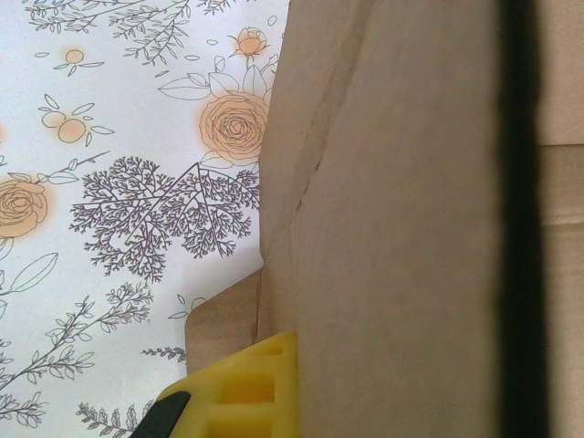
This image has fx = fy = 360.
The spot at (x=171, y=152) is at a depth of 171 millimetres.
The depth of the spot at (x=340, y=227) is 67 millimetres.
The depth of the spot at (x=307, y=163) is 93 millimetres.
Seen from the camera, the spot at (x=347, y=115) lies at a depth of 68 millimetres.
Along the camera's viewing axis, the spot at (x=111, y=296) is 147 millimetres out.
Relative to the camera, the spot at (x=168, y=84) sits at a depth of 182 millimetres.
Between the spot at (x=340, y=227) and the spot at (x=111, y=296), the distance is 120 millimetres.
The camera sees the spot at (x=88, y=162) at a depth of 162 millimetres.
